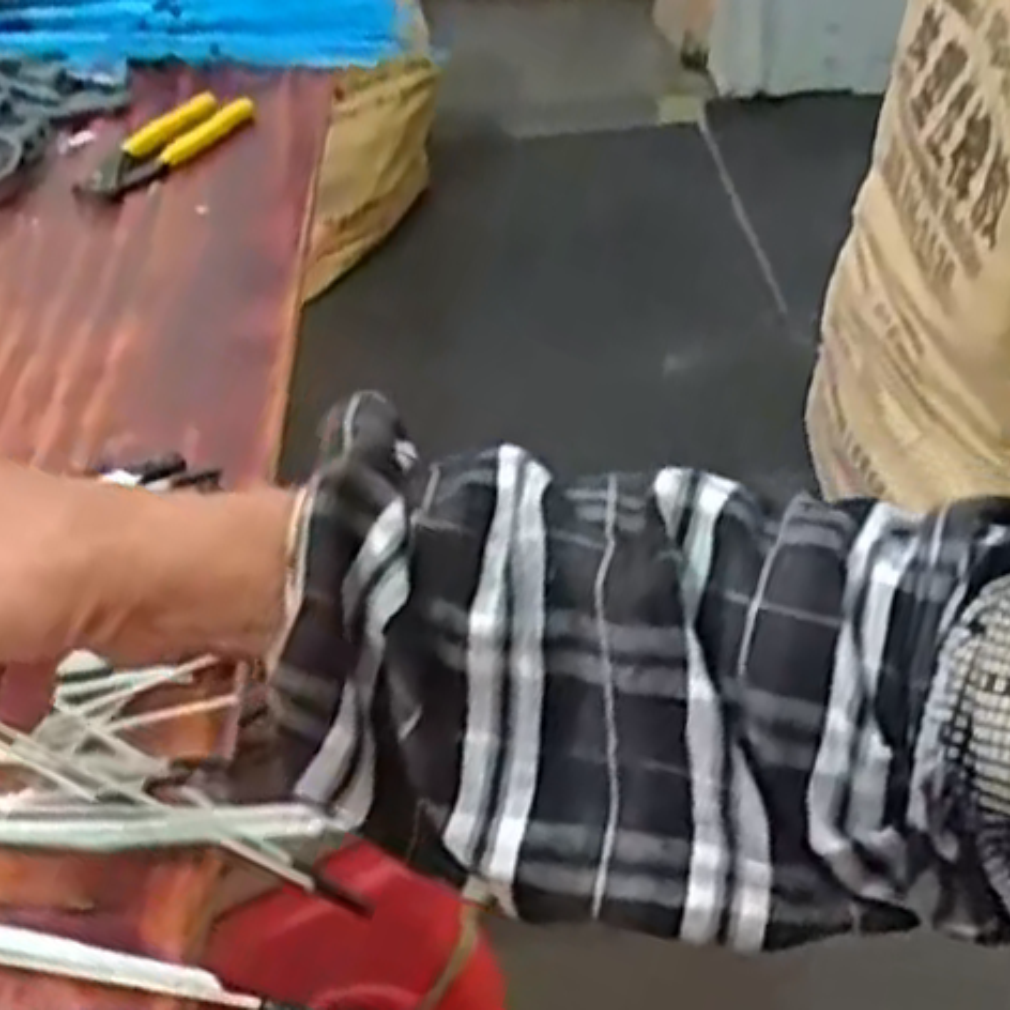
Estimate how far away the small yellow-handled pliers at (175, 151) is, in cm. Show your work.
Edges: (80, 193), (249, 97)
Actual size parallel to the image plane ≈ 13.2 cm
Apparent size = sqrt((249 - 80)^2 + (193 - 97)^2) = 194 px
Focal length ≈ 1430 px
Depth = focal length * actual size / apparent size = 1430 * 13.2 / 194 = 97.3 cm
